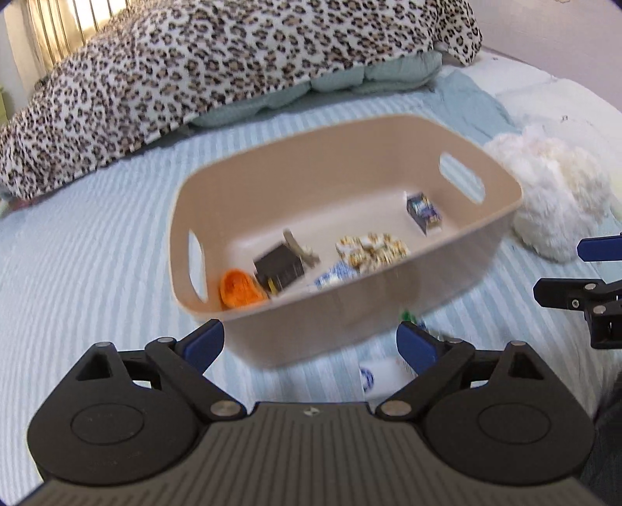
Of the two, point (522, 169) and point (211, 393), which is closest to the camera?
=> point (211, 393)
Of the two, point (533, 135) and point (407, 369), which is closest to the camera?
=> point (407, 369)
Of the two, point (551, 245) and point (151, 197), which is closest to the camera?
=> point (551, 245)
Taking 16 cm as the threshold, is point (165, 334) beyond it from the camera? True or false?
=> true
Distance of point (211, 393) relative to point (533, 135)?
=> roughly 43.6 cm
